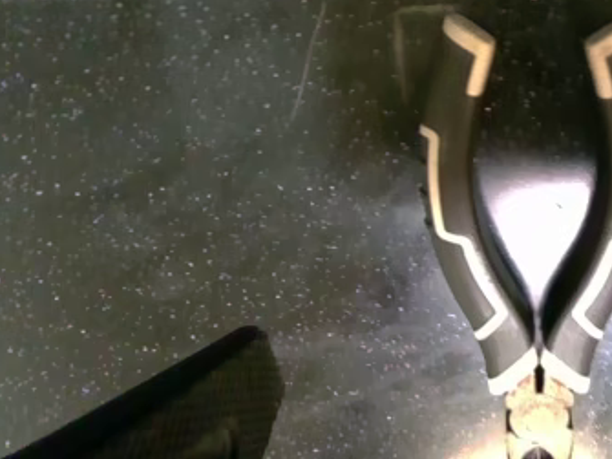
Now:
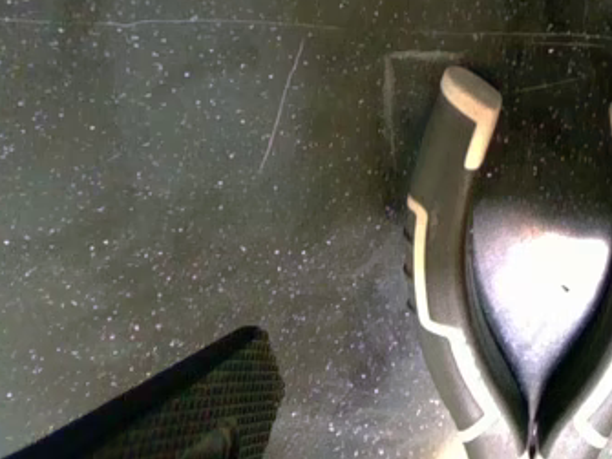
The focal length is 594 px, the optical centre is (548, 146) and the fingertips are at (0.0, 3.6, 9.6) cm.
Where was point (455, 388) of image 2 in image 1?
[470, 291]
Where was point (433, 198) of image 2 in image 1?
[442, 123]
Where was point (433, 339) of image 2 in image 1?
[449, 247]
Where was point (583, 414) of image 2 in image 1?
[580, 308]
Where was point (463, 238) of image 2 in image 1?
[470, 157]
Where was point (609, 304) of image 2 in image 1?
[596, 213]
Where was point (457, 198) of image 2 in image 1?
[463, 121]
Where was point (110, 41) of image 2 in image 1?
[161, 12]
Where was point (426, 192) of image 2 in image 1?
[436, 119]
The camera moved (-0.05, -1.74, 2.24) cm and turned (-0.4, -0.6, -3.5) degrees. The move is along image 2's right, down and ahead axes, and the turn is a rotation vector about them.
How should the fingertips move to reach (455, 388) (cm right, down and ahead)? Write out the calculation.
In image 1: (470, 291)
Lens distortion: small
Corrected for the turn = (470, 291) rotated by (0.4, 0.6, 3.5) degrees = (468, 282)
Shift in y = 282 − 388 = -106 px
Pixels from centre = 282 − 146 = 136 px
Depth = (focal length × move down − pixels from centre × move ahead) / shift = (594 × (-1.74) − 136 × 2.24) / (-106) = (-1033.56 − 304.64) / (-106) = -1338.2 / (-106) = 12.6 cm
Right of the camera = (x − centre x) × depth / focal length = (455 − 548) × 12.6 / 594 = -2.0 cm
Down from the camera = (y − centre y) × depth / focal length = (388 − 146) × 12.6 / 594 = 5.1 cm
From the fingertips = (right, down, depth) − fingertips = (-2.0, 5.1, 12.6) − (0.0, 3.6, 9.6) = (-2.0, 1.5, 3.0) cm
Would closing now pinch that exact spot? no
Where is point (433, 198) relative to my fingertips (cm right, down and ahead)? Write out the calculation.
In image 1: (442, 123)
Lens distortion: small
Corrected for the turn = (442, 123) rotated by (0.4, 0.6, 3.5) degrees = (450, 113)
Shift in y = 113 − 198 = -85 px
Pixels from centre = 113 − 146 = -33 px
Depth = (focal length × move down − pixels from centre × move ahead) / shift = (594 × (-1.74) − (-33) × 2.24) / (-85) = (-1033.56 − (-73.92)) / (-85) = -959.64 / (-85) = 11.3 cm
Right of the camera = (x − centre x) × depth / focal length = (433 − 548) × 11.3 / 594 = -2.2 cm
Down from the camera = (y − centre y) × depth / focal length = (198 − 146) × 11.3 / 594 = 1.0 cm
From the fingertips = (right, down, depth) − fingertips = (-2.2, 1.0, 11.3) − (0.0, 3.6, 9.6) = (-2.2, -2.6, 1.7) cm
Would closing now pinch that exact spot? no
